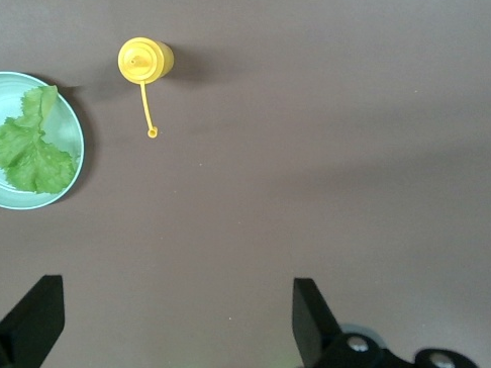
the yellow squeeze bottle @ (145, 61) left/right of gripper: left
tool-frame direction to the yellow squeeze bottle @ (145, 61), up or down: up
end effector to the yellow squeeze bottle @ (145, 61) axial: 24.6 cm
